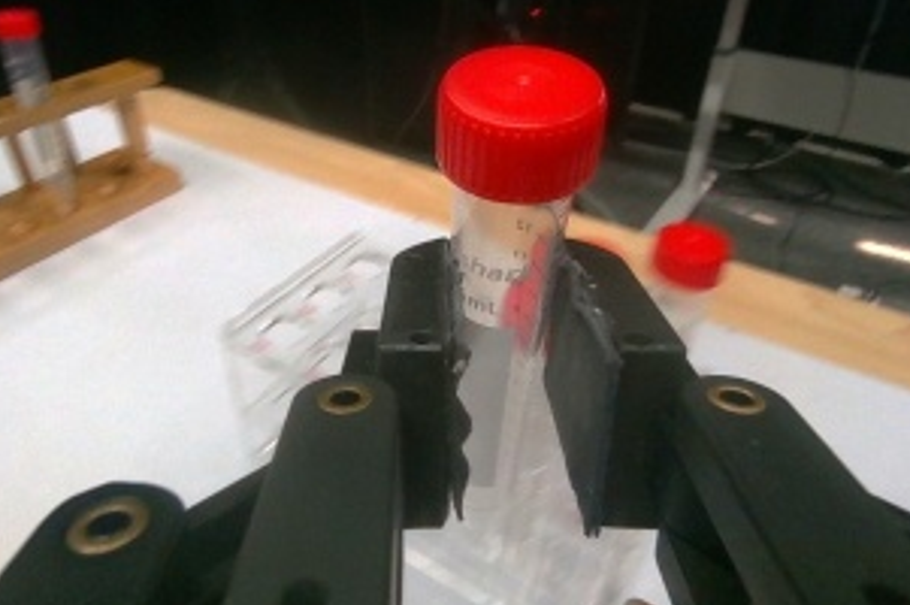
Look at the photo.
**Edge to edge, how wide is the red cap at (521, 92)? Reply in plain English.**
0.016 meters, roughly.

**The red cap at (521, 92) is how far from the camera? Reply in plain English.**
Its depth is about 0.066 meters.

